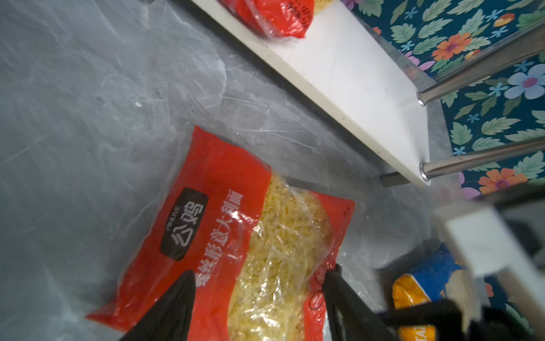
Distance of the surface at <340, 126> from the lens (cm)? Approx. 34.3cm
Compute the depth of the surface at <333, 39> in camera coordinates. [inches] Approx. 10.7in
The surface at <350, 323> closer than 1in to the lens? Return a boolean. False
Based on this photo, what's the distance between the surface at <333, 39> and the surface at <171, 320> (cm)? Approx. 33.5cm
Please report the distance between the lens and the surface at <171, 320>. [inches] Approx. 2.6in
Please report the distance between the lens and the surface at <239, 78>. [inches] Approx. 10.2in
